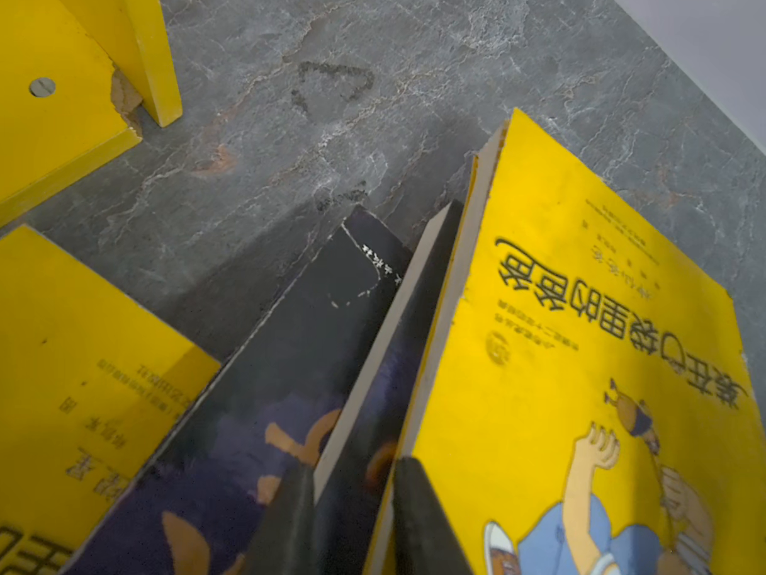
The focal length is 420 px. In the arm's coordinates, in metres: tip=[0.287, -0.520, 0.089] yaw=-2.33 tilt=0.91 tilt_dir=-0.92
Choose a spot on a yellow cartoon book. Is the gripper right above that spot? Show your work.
Yellow cartoon book: pixel (586, 437)
Where the gripper would land: (332, 490)
Gap right in the picture: about 0.081 m
Gap up in the picture: about 0.011 m
Picture right, in the arm's axes = (cos(yaw), sin(yaw)) = (cos(-2.33), sin(-2.33)) = (-0.688, -0.725)
Picture up, in the arm's axes = (-sin(yaw), cos(yaw)) = (0.725, -0.688)
Move = gap right * picture right + gap up * picture up = 0.081 * (-0.688, -0.725) + 0.011 * (0.725, -0.688) = (-0.048, -0.066) m
New position = tip + move = (0.287, -0.520) + (-0.048, -0.066) = (0.239, -0.586) m
Distance to move = sqrt((-0.048)^2 + (-0.066)^2) = 0.082 m
Lined up (within 0.02 m)? 0.082 >= 0.02, so no
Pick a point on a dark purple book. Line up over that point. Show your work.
Dark purple book: pixel (150, 574)
Where the gripper would land: (332, 490)
Gap right in the picture: about -0.040 m
Gap up in the picture: about -0.015 m
Picture right, in the arm's axes = (cos(yaw), sin(yaw)) = (cos(-2.33), sin(-2.33)) = (-0.688, -0.725)
Picture up, in the arm's axes = (-sin(yaw), cos(yaw)) = (0.725, -0.688)
Move = gap right * picture right + gap up * picture up = -0.040 * (-0.688, -0.725) + (-0.015) * (0.725, -0.688) = (0.017, 0.039) m
New position = tip + move = (0.287, -0.520) + (0.017, 0.039) = (0.304, -0.481) m
Distance to move = sqrt(0.017^2 + 0.039^2) = 0.043 m
Lined up already (within 0.02 m)? 0.043 >= 0.02, so no
